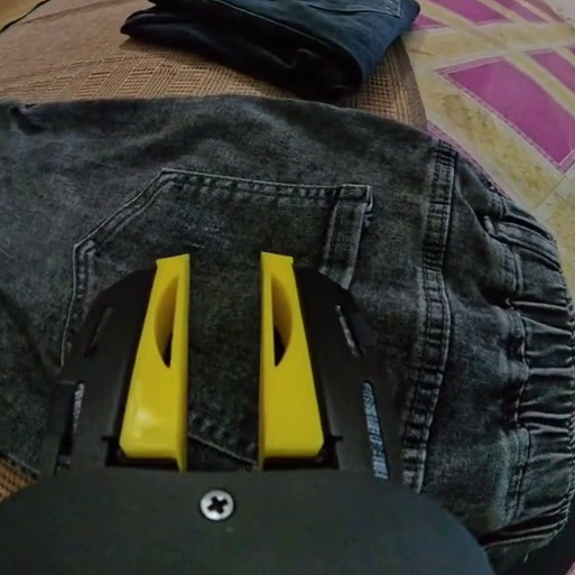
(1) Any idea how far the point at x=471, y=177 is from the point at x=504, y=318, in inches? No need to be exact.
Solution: My estimate is 3 in.
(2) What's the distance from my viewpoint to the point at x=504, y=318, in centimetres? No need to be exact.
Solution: I'd estimate 15 cm.
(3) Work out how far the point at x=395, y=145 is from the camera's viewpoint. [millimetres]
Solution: That's 187 mm.
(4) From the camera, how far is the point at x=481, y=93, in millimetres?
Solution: Looks like 295 mm.
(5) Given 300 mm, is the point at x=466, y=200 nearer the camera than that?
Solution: Yes.
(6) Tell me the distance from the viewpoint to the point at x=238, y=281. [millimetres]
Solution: Maybe 171 mm.
